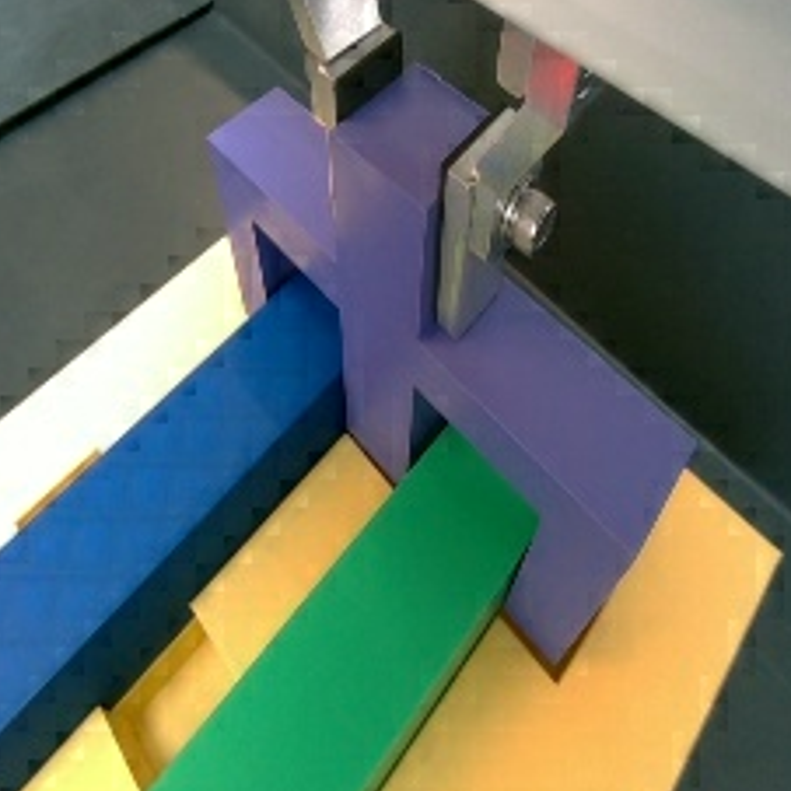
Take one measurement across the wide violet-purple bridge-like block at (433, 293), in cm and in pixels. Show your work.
Real size ≈ 15.5 cm
Edge pixels: (273, 95), (639, 546)
Size in the image = √((639 − 273)² + (546 − 95)²) = 581 px
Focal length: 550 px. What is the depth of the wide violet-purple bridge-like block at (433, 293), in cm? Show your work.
Distance = focal length × real size ÷ size in the image = 550 × 15.5 ÷ 581 = 14.7 cm
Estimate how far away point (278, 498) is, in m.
0.19
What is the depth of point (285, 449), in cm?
18.0
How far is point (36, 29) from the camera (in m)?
0.38
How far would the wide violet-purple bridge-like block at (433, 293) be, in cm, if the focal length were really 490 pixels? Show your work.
Distance = focal length × real size ÷ size in the image = 490 × 15.5 ÷ 581 = 13.1 cm
